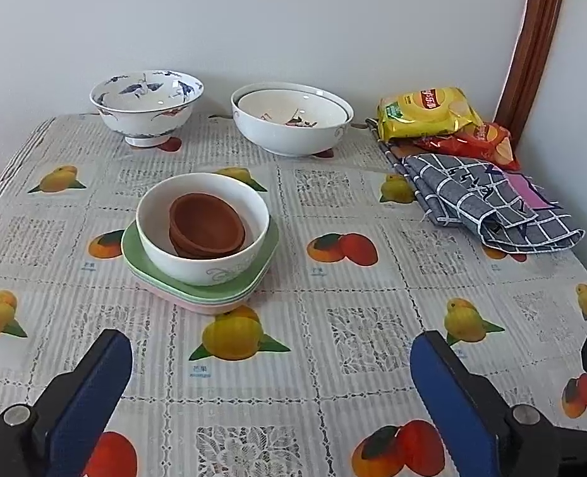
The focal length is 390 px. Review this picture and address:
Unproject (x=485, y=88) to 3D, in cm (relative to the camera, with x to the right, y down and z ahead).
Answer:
(44.0, -33.4, 75.9)

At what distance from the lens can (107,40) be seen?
1.852 feet

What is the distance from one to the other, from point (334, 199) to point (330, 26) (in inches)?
13.65

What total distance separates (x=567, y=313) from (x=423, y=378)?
456 millimetres

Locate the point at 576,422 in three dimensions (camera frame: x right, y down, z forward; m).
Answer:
(0.304, 0.196, 0.298)

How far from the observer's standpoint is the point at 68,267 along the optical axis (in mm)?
365

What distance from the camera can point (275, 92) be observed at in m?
0.66

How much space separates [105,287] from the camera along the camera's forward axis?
0.36 metres

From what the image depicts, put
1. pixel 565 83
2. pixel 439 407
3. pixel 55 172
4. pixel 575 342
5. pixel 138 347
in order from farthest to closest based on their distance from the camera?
pixel 565 83 > pixel 55 172 > pixel 575 342 > pixel 138 347 > pixel 439 407

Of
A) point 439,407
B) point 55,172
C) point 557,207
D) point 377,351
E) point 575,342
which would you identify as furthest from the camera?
point 557,207

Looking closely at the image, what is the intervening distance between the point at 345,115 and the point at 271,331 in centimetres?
39.7

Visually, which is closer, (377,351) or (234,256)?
(234,256)

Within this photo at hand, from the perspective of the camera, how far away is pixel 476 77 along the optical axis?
0.74 m

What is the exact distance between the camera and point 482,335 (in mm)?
380

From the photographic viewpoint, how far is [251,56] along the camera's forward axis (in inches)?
25.33

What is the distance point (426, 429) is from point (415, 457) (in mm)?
28

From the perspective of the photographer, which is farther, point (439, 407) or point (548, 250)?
point (548, 250)

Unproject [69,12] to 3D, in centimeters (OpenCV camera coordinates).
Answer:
(-38.7, -39.6, 51.3)

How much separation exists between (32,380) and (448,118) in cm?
68.5

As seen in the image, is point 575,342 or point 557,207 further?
point 557,207

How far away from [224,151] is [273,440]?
43.6 cm

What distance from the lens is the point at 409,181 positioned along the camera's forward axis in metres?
0.57

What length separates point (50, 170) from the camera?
48.4 cm
